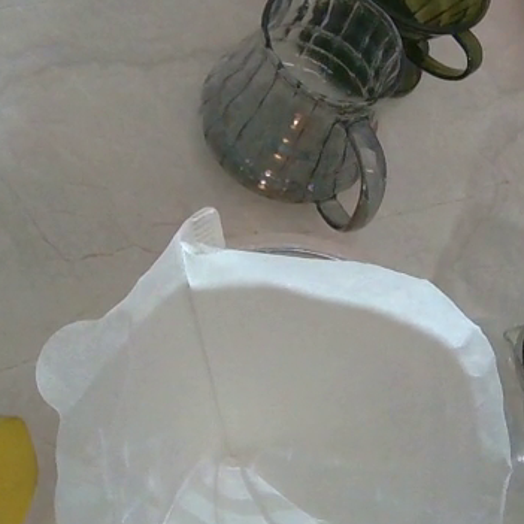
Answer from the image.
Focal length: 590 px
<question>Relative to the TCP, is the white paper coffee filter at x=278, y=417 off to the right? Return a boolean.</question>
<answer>false</answer>
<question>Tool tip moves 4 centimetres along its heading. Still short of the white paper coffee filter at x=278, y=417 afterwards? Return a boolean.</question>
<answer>true</answer>
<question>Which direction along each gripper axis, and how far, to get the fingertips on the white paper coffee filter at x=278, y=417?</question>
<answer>left 1.4 centimetres; down 6.7 centimetres; forward 7.5 centimetres</answer>
